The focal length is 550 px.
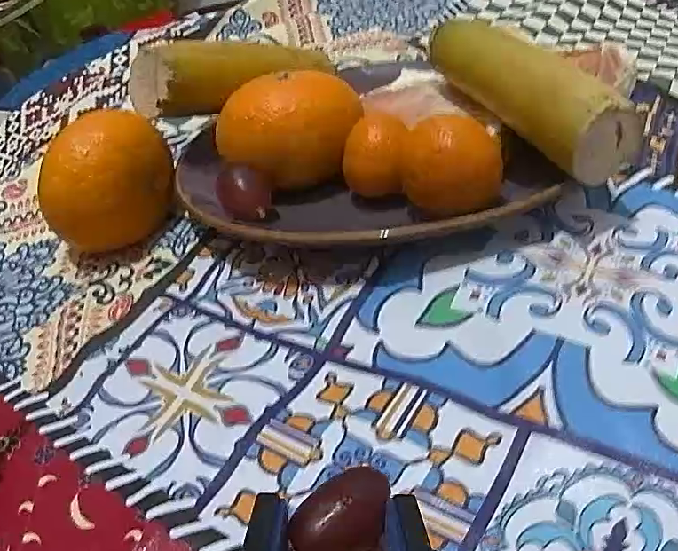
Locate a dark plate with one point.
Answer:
(345, 224)

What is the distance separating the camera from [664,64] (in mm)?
302

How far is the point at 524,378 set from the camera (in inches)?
5.84

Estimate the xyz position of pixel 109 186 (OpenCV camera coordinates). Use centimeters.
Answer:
(-9.4, -4.0, 21.4)

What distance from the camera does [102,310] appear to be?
0.697ft

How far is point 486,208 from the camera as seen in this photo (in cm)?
19.1

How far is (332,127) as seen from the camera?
0.219 meters

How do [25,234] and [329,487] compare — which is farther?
[25,234]

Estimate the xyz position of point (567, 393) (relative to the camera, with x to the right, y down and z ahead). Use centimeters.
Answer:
(6.4, 3.1, 14.1)

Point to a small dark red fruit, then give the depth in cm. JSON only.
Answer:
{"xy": [340, 514], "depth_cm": 11.2}

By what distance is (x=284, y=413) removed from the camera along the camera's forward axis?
0.517ft

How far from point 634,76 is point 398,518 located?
0.185 meters

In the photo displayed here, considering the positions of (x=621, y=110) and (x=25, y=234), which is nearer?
(x=621, y=110)

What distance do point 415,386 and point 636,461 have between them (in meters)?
0.067

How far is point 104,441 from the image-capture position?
159 millimetres

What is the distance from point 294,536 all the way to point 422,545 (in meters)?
0.034

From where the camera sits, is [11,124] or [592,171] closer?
[592,171]

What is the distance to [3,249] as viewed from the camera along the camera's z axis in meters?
0.261

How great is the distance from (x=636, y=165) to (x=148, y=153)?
211 mm
